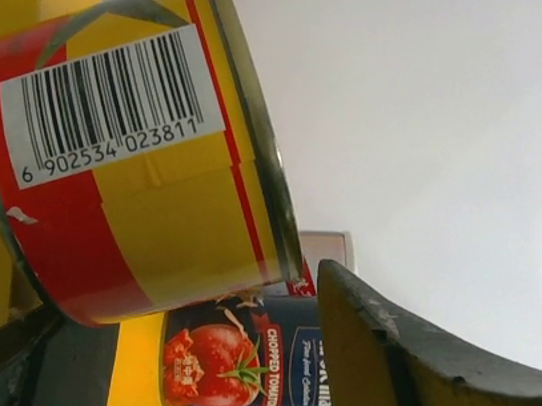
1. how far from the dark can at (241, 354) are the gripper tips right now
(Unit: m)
Distance is 0.152 metres.
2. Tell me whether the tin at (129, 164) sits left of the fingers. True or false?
True.
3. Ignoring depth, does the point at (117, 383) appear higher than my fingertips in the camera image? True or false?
False.
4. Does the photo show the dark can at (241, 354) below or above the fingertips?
In the photo, the dark can at (241, 354) is below the fingertips.
